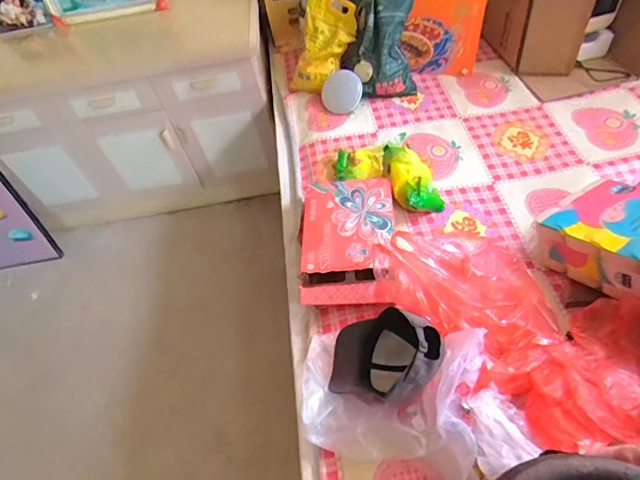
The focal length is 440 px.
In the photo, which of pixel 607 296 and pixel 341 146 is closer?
pixel 607 296

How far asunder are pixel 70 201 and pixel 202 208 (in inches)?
21.66

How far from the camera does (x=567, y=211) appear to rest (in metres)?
1.01

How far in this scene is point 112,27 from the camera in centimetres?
182.9

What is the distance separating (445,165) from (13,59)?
1.83 metres

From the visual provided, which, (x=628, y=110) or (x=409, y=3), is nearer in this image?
(x=628, y=110)

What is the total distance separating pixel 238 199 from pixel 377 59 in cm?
90.6

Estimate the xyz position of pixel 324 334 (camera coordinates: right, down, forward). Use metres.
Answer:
(0.012, 0.222, 1.021)

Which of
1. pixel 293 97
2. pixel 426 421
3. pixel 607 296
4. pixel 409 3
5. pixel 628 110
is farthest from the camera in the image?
pixel 293 97

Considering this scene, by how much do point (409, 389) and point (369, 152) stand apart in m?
0.77

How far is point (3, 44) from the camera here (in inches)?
73.21

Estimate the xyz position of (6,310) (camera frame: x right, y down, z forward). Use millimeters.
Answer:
(-1298, 292, 1898)

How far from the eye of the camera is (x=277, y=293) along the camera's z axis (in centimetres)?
161.1

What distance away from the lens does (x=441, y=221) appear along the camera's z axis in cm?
119.6

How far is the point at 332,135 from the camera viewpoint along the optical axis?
1499 mm

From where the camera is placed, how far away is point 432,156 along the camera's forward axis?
1.35 metres

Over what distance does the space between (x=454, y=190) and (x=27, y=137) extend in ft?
5.23

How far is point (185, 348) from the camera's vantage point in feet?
5.74

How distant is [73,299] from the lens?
74.61 inches

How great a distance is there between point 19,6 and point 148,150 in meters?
0.73

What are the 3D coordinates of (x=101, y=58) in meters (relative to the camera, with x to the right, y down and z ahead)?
(-0.922, -0.769, 1.907)

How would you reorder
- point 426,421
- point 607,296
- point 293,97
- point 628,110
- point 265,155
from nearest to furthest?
point 426,421 < point 607,296 < point 628,110 < point 293,97 < point 265,155

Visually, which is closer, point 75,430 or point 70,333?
point 75,430
